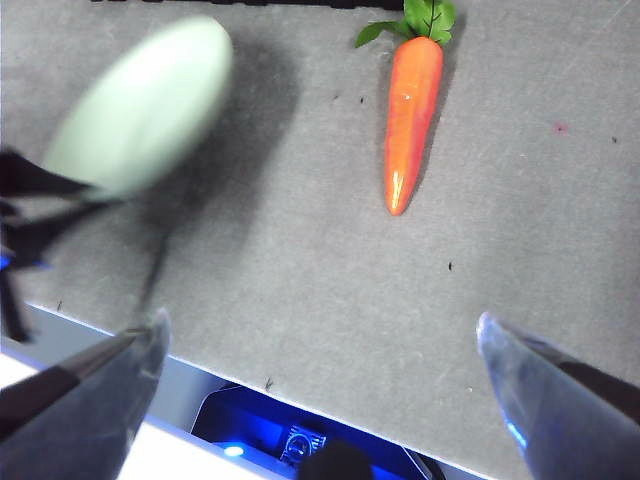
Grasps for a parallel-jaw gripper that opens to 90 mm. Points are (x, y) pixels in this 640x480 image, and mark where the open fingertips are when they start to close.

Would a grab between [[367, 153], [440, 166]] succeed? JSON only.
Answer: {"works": true}

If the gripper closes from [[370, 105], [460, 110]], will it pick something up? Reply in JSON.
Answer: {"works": true}

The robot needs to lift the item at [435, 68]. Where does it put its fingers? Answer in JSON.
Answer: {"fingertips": [[375, 134], [444, 135]]}

